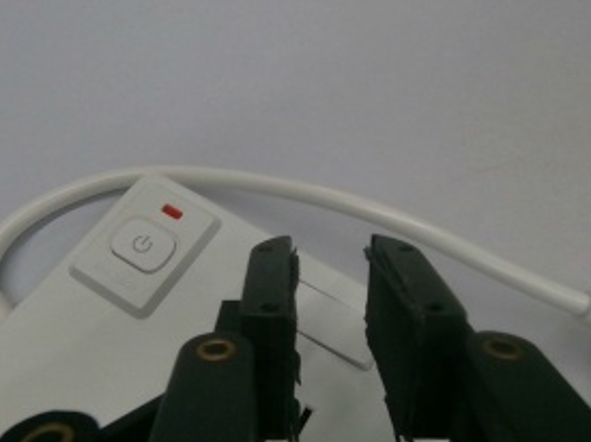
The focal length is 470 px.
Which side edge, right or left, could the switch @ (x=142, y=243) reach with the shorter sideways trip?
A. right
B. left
B
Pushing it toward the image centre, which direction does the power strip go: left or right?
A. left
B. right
B
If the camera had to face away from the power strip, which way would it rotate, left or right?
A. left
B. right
B
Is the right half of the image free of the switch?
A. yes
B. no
A
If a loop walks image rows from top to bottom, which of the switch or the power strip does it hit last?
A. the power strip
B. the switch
A
